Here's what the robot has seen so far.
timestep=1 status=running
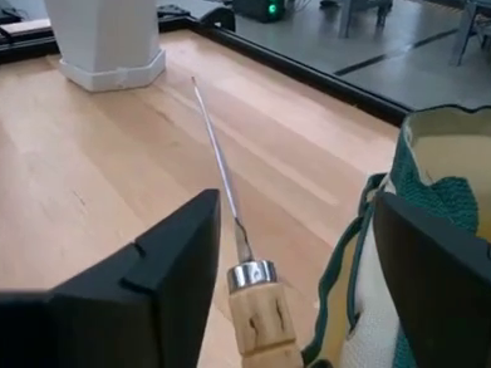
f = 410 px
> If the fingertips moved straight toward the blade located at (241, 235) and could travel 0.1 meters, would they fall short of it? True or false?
True
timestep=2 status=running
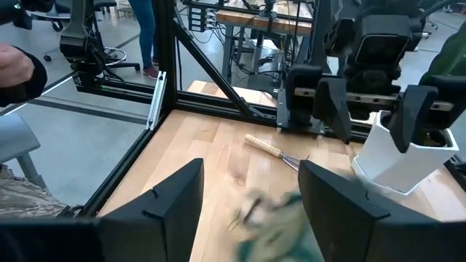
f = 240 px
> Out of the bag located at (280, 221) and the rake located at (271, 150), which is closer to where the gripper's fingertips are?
The bag
